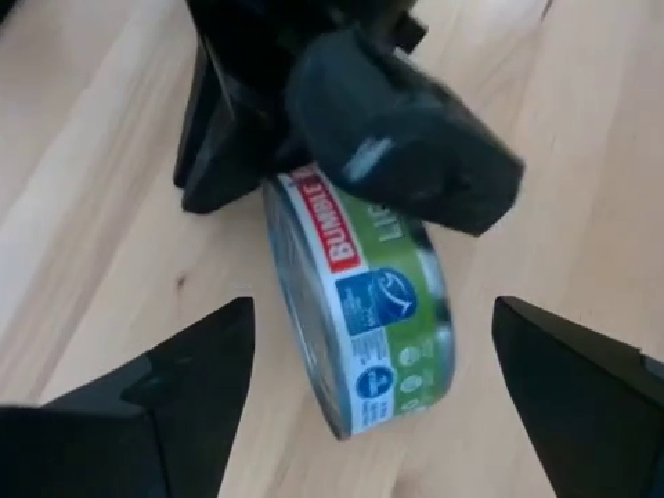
Would you say the point at x=183, y=181 sits under 10 cm away from the camera?
Answer:
No
Is the point at x=217, y=342 farther from the camera than the point at x=498, y=451?
Answer:
No
What's the camera's distance to the point at x=56, y=266? Use centimeters. A rough figure will do.
Answer:
Approximately 19 cm
The point at x=363, y=451 closer than 9 cm to the lens?
Answer:
No
Tell me how far into the scene the point at x=141, y=309 sits, measured from the camera. Use centimeters. A rough figure will do.
Answer:
Approximately 19 cm
How far off is the point at x=61, y=22 from whoever took this picture? Use centimeters. A rough figure will do.
Answer:
Approximately 20 cm
What's the length of the vector from the point at x=141, y=309 to the point at x=56, y=266? Use centimeters. A rough figure will do.
Answer:
Approximately 4 cm
